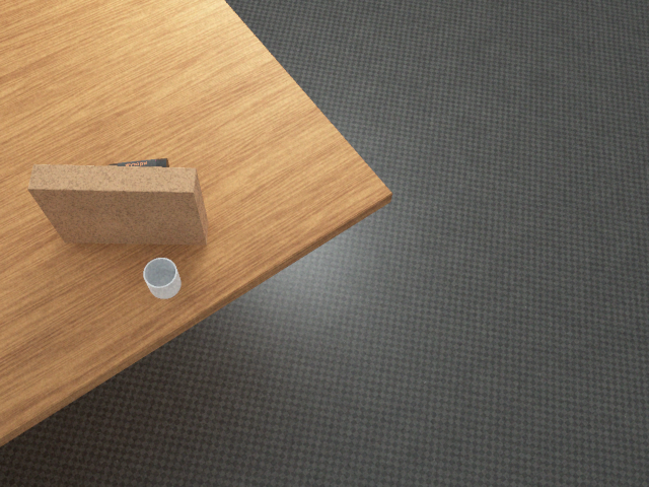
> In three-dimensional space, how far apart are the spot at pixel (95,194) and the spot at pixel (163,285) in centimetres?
16.7
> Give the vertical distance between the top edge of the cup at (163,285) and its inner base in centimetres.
3.7
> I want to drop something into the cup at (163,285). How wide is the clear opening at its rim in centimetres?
4.1
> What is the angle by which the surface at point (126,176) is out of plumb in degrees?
90
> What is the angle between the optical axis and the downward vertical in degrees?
27
